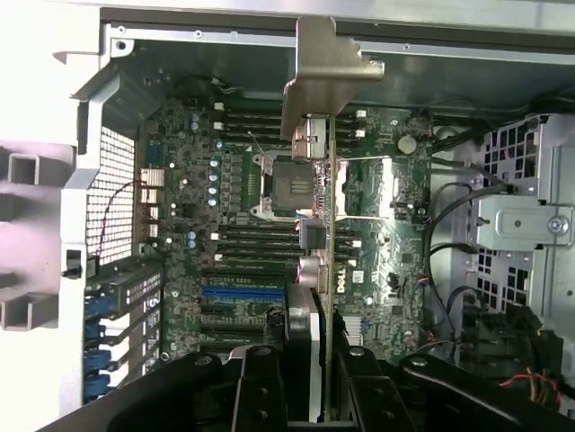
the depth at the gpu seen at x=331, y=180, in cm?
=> That's 12.5 cm.
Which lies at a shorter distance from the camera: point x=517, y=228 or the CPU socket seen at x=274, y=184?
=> Point x=517, y=228, it seems.
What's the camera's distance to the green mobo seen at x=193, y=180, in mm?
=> It's roughly 379 mm from the lens.
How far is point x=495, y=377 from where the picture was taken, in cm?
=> Its depth is about 32.0 cm.
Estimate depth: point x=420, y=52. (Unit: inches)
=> Estimated at 9.1 in.
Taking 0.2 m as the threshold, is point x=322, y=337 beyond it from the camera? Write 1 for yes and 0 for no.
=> 0
